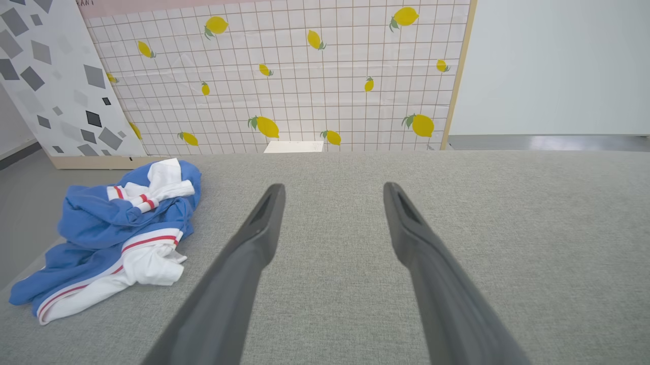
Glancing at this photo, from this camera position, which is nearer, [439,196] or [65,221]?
[65,221]

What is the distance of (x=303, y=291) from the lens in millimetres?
224

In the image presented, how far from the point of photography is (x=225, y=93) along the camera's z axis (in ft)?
2.976

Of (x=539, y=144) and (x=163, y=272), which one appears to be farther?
(x=539, y=144)

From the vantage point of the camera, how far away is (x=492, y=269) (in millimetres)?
228

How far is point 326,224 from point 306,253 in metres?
0.045

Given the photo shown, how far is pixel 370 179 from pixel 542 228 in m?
0.207

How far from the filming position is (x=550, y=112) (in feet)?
3.325

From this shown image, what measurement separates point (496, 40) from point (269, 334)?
3.791ft

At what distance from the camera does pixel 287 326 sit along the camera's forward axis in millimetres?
201

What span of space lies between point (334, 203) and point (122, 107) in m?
1.087

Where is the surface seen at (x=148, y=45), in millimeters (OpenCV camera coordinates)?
(-602, -437, 829)

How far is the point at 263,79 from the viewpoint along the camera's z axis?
0.867m

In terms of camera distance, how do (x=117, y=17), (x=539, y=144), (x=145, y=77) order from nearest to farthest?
1. (x=117, y=17)
2. (x=145, y=77)
3. (x=539, y=144)

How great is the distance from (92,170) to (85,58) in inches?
22.63

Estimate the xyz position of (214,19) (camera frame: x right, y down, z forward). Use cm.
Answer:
(-34.3, -48.6, 77.0)

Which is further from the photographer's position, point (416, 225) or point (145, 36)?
point (145, 36)

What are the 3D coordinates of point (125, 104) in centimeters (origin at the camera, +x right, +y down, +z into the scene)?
(-78.5, -27.2, 96.0)

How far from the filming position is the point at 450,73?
0.809 metres

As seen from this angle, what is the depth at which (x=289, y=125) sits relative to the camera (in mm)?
961

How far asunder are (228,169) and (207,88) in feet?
2.061

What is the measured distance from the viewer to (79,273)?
0.244 meters

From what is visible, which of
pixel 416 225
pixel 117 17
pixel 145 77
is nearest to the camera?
pixel 416 225
